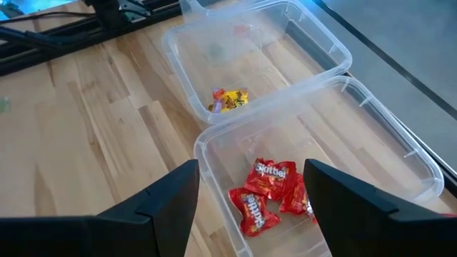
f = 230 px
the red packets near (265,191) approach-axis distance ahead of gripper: 229 millimeters.
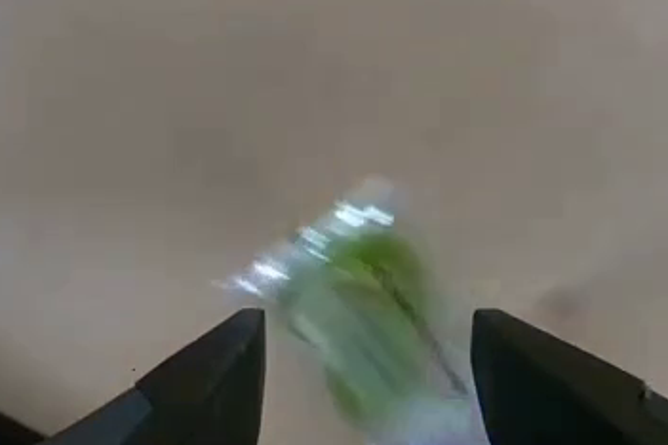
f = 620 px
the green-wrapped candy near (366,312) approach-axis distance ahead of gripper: 23 millimeters.
